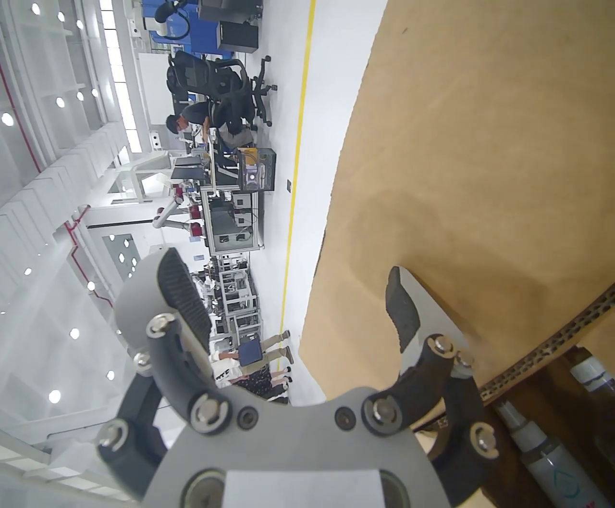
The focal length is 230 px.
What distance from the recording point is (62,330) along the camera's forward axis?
19.549 ft

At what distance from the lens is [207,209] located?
3267mm

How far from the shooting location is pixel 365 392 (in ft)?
0.21

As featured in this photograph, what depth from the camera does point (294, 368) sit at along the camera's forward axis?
3.18 m

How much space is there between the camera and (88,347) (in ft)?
22.23

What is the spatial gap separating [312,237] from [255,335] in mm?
3749

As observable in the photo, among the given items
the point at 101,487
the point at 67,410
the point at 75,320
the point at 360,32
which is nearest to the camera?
the point at 360,32

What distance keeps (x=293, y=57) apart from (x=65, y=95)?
778.4 cm

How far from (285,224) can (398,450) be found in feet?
8.59

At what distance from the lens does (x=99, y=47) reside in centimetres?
563.4

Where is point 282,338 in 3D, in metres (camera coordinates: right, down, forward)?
(-0.252, 1.235, 3.417)

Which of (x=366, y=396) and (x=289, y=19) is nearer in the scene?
(x=366, y=396)

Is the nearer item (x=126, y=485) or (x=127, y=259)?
(x=126, y=485)

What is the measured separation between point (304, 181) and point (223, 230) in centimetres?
196.6

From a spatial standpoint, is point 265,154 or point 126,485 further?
point 265,154

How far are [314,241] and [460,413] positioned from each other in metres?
1.98

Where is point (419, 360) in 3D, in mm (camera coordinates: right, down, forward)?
(39, 33, 72)

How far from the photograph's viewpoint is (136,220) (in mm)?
7219

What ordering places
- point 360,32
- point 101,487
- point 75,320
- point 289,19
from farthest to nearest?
point 75,320 > point 101,487 > point 289,19 > point 360,32

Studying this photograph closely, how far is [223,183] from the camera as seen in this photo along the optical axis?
3.05 meters

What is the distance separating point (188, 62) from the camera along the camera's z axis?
2187mm

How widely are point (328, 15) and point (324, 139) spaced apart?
2.468 feet

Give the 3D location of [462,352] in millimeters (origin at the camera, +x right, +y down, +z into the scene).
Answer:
(56, 33, 76)
